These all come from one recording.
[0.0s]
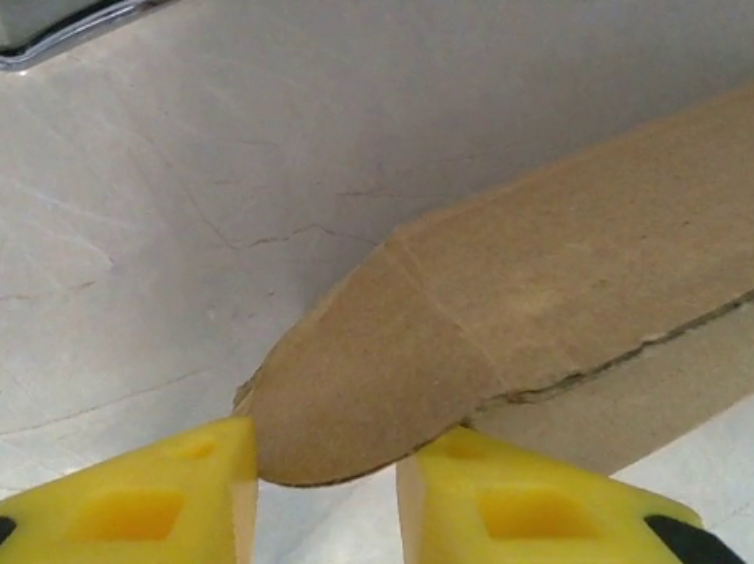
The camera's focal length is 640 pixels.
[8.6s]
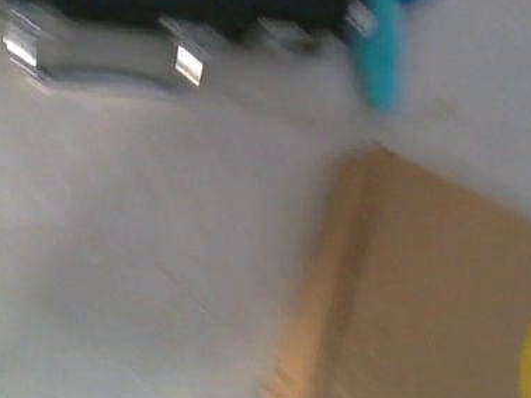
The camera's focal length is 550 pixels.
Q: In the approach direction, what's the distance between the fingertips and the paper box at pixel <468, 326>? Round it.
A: 0.18m
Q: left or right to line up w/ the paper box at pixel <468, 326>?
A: Right
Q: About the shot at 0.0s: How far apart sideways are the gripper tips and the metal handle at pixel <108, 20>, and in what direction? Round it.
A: 0.08m to the left
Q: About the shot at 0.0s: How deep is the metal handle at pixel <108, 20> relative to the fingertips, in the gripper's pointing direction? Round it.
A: 0.18m
